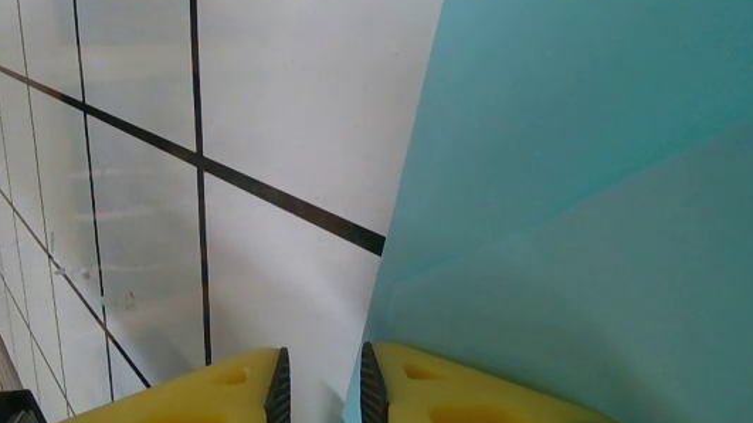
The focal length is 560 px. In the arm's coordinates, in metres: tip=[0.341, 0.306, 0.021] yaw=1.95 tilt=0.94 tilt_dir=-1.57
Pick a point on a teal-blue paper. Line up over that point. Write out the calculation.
Teal-blue paper: pixel (579, 243)
Going straight down, the gripper lands at: (383, 351)
Offset right in the picture: about 0.035 m
Offset up in the picture: about 0.028 m
Picture right, in the arm's axes = (cos(yaw), sin(yaw)) = (cos(1.95), sin(1.95)) = (-0.370, 0.929)
Picture up, in the arm's axes = (-sin(yaw), cos(yaw)) = (-0.929, -0.370)
Move = offset right * picture right + offset up * picture up = 0.035 * (-0.370, 0.929) + 0.028 * (-0.929, -0.370) = (-0.039, 0.022) m
New position = tip + move = (0.341, 0.306) + (-0.039, 0.022) = (0.302, 0.328) m
Length of the move = sqrt((-0.039)^2 + 0.022^2) = 0.045 m
Already lined up (within 0.02 m)? 0.045 >= 0.02, so no
